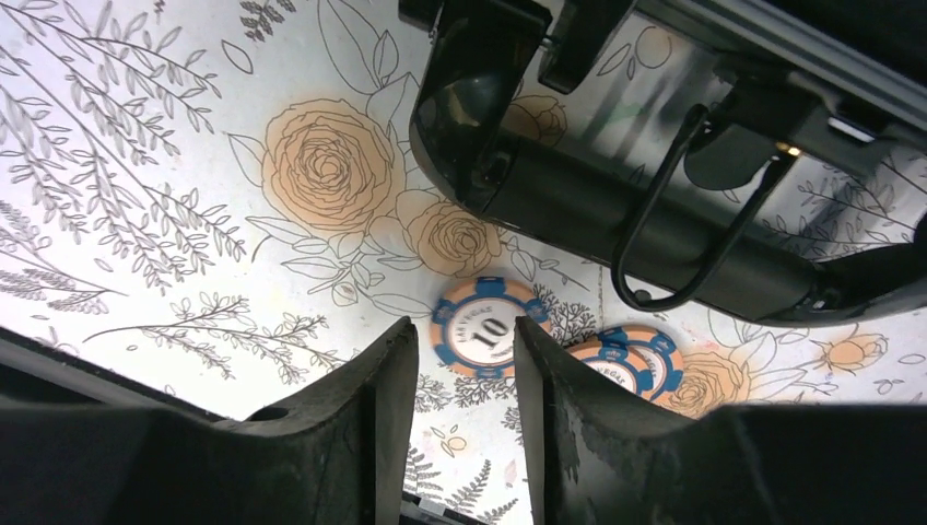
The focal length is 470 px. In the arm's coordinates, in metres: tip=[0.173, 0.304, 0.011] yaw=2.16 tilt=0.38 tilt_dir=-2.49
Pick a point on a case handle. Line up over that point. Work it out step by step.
Case handle: at (678, 220)
Going straight down, the gripper lands at: (465, 317)
Gap right in the picture ~ 0.054 m
Gap up in the picture ~ 0.041 m
Picture right, in the arm's axes = (cos(yaw), sin(yaw)) = (cos(2.16), sin(2.16)) = (-0.556, 0.831)
Picture up, in the arm's axes = (-sin(yaw), cos(yaw)) = (-0.831, -0.556)
Move = gap right * picture right + gap up * picture up = 0.054 * (-0.556, 0.831) + 0.041 * (-0.831, -0.556) = (-0.064, 0.022) m
Target = tip + move = (0.173, 0.304) + (-0.064, 0.022) = (0.109, 0.326) m
Distance to move = sqrt((-0.064)**2 + 0.022**2) = 0.068 m
Lined up before moving (within 0.02 m)? 0.068 >= 0.02, so no
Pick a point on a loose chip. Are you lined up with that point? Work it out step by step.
Loose chip: at (487, 328)
Going straight down, the gripper lands at: (465, 317)
Gap right in the picture ~ 0.007 m
Gap up in the picture ~ -0.005 m
Picture right, in the arm's axes = (cos(yaw), sin(yaw)) = (cos(2.16), sin(2.16)) = (-0.556, 0.831)
Picture up, in the arm's axes = (-sin(yaw), cos(yaw)) = (-0.831, -0.556)
Move = gap right * picture right + gap up * picture up = 0.007 * (-0.556, 0.831) + (-0.005) * (-0.831, -0.556) = (0.000, 0.009) m
Target = tip + move = (0.173, 0.304) + (0.000, 0.009) = (0.173, 0.313) m
Distance to move = sqrt(0.000**2 + 0.009**2) = 0.009 m
Lined up (within 0.02 m)? 0.009 < 0.02, so yes
